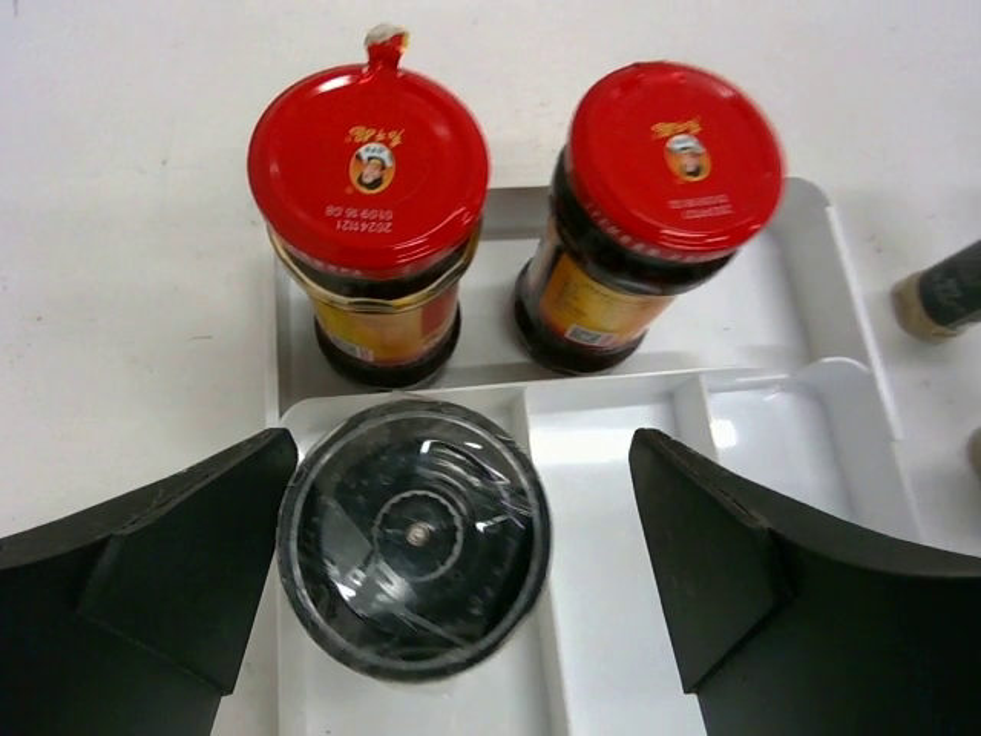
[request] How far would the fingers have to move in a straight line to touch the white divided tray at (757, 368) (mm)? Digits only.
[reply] 189
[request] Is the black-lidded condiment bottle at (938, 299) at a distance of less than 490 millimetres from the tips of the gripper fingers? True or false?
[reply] True
